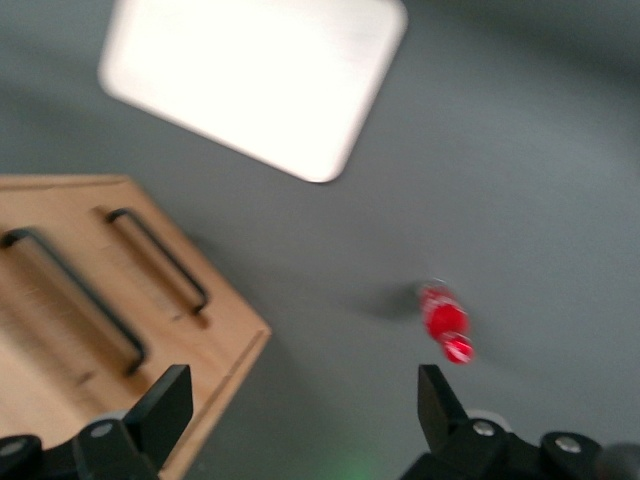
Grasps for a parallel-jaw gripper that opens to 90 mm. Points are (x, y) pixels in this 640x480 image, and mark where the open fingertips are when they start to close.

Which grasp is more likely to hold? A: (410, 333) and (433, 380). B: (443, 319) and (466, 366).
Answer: B

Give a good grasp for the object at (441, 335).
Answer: [[424, 335], [484, 340]]

